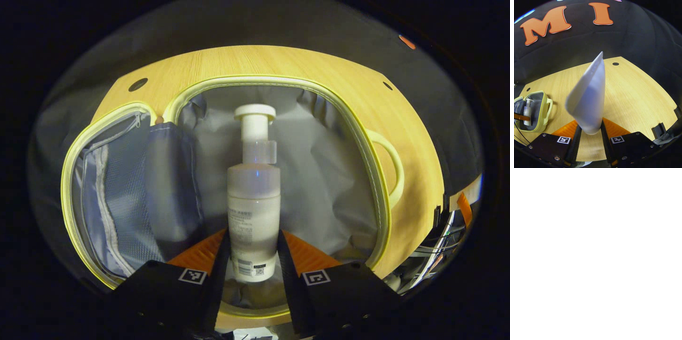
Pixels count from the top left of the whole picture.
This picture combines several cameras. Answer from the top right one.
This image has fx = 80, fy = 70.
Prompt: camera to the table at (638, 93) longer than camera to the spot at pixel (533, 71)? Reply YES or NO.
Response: NO

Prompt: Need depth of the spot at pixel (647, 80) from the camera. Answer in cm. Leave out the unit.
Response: 41.3

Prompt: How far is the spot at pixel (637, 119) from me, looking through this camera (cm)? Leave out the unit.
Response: 25.4

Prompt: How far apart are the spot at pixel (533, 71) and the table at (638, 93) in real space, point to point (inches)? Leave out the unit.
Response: 31.9

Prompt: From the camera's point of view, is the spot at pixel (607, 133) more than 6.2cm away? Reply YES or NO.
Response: YES

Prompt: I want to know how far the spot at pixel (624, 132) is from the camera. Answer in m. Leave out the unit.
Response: 0.079

